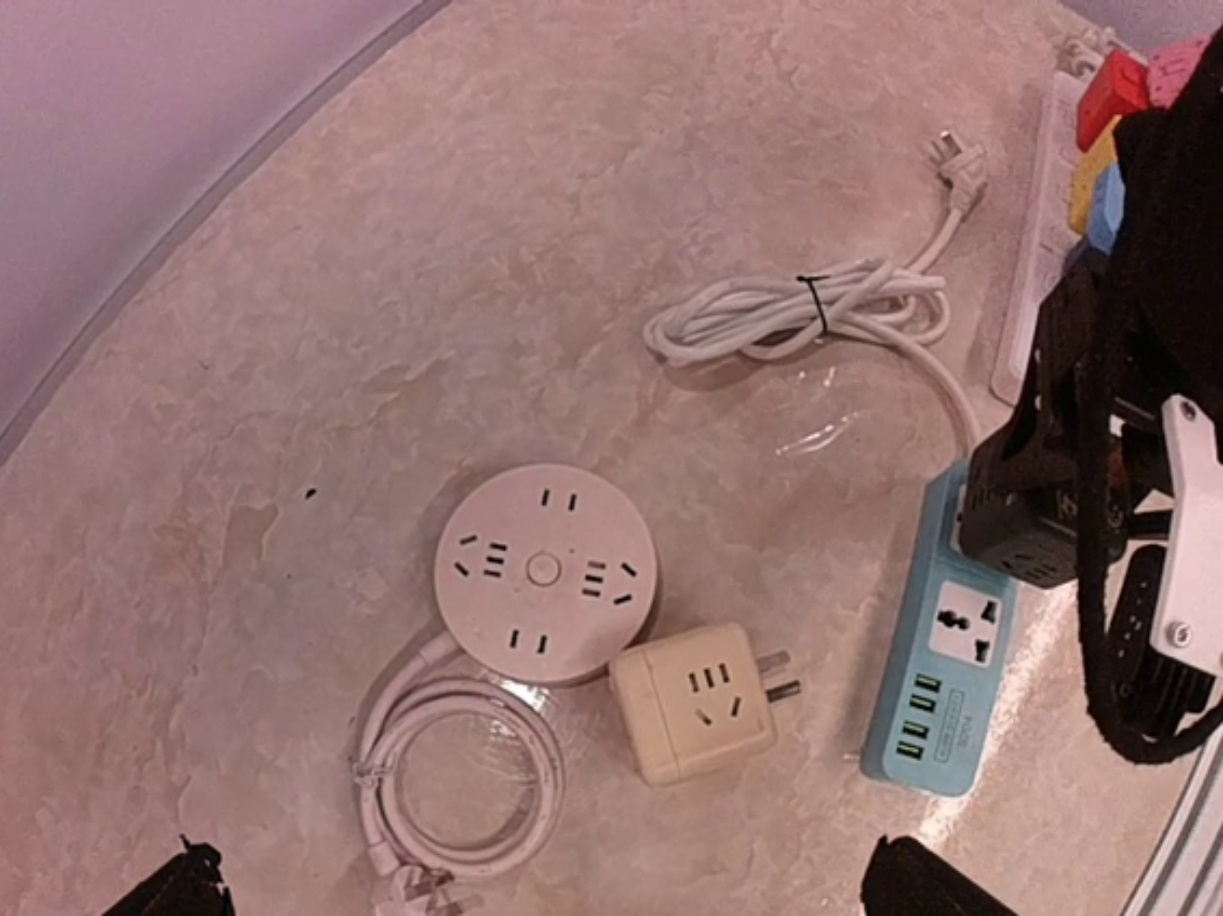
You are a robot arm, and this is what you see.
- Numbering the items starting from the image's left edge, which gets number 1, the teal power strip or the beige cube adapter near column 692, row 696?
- the beige cube adapter
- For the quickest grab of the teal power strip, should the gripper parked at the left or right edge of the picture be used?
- right
